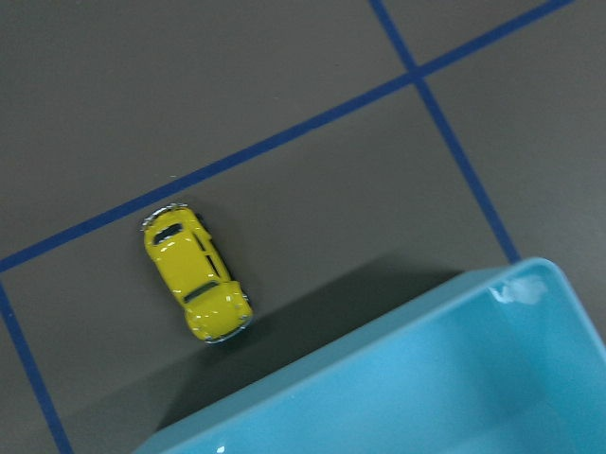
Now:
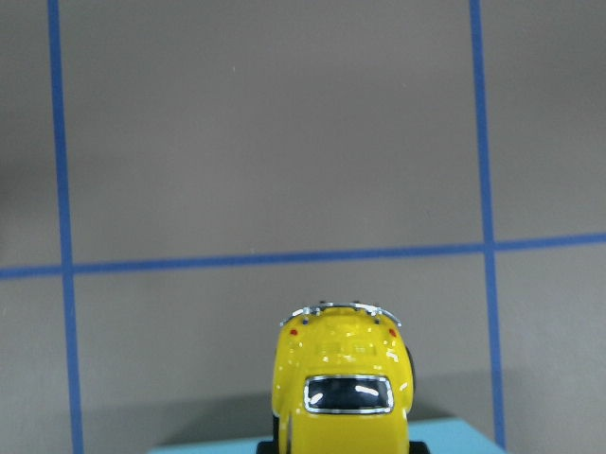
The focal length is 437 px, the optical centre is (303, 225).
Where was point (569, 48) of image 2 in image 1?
out of view
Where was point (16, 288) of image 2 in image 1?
out of view
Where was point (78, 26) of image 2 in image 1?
out of view
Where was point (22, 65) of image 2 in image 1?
out of view
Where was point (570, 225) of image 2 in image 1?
out of view
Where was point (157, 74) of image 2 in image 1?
out of view
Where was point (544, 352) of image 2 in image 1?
out of view
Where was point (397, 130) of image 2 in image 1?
out of view
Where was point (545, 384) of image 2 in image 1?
out of view
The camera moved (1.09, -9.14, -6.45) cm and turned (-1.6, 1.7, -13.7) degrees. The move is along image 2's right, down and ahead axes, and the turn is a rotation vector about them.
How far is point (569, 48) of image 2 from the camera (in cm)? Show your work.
In image 1: out of view, so can't triangulate
Depth ≈ 43.5 cm
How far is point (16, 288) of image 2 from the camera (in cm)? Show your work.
In image 1: out of view, so can't triangulate
Depth ≈ 40.2 cm
